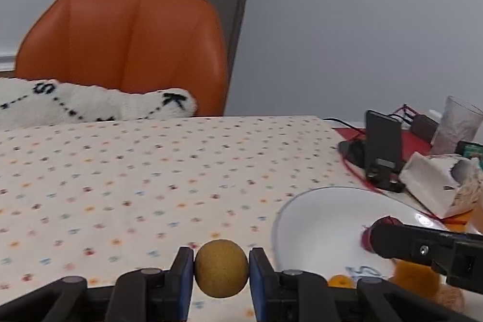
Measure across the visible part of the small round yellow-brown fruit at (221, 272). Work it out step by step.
True size ≈ 2.4 cm
Opposite edges: (221, 239), (221, 297)
Size in pixels = 297 − 239 = 58 px
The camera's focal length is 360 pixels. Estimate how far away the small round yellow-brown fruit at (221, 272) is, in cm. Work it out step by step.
Depth = focal length × true size ÷ size in pixels = 360 × 2.4 ÷ 58 = 14.9 cm
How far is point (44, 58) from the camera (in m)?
0.68
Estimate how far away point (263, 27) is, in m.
1.56
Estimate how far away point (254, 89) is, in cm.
169.0
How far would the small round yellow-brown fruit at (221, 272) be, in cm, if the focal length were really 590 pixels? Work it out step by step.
Depth = focal length × true size ÷ size in pixels = 590 × 2.4 ÷ 58 = 24.4 cm
